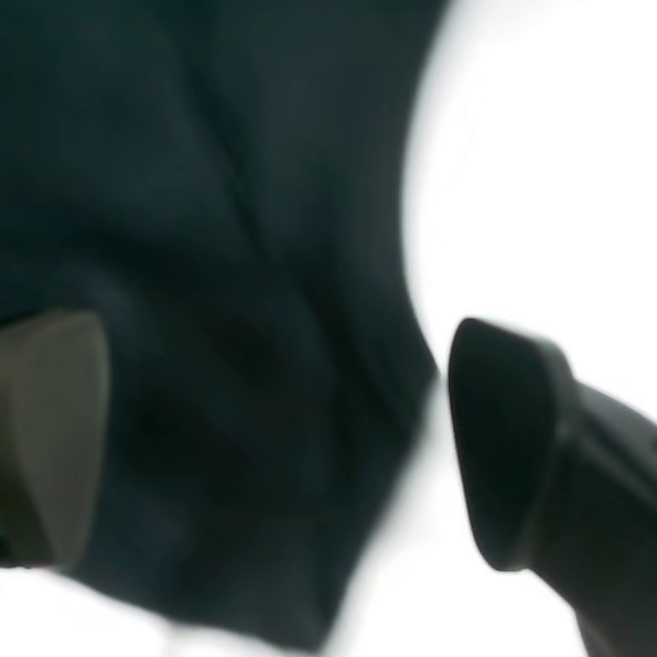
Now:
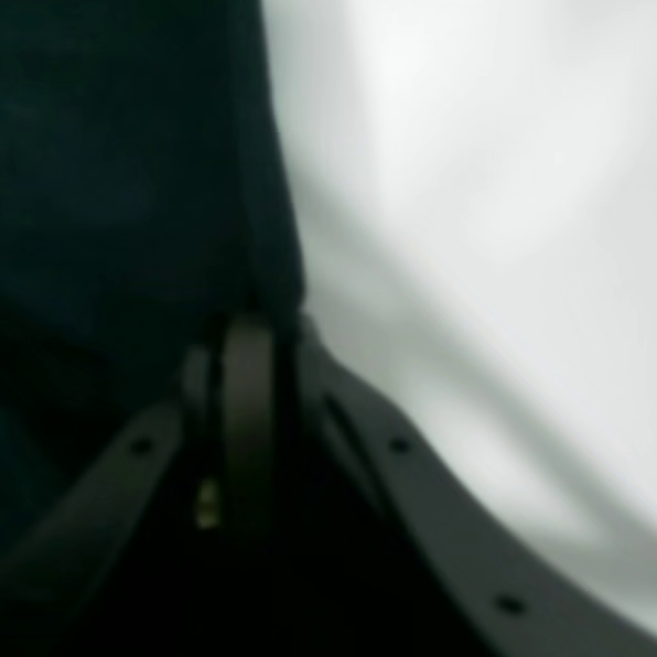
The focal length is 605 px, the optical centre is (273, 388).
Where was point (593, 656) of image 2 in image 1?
on the gripper
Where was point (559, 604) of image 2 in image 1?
on the gripper
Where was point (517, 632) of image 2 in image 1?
on the gripper
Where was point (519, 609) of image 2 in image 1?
on the gripper
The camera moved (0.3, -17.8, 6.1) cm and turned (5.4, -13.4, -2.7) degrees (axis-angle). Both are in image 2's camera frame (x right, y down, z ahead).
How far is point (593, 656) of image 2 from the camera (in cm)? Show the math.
Same point in image 1: it moves with the camera, so can't triangulate
Estimated depth ≈ 5.2 cm
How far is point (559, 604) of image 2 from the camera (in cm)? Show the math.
Same point in image 1: it moves with the camera, so can't triangulate
Estimated depth ≈ 5.8 cm
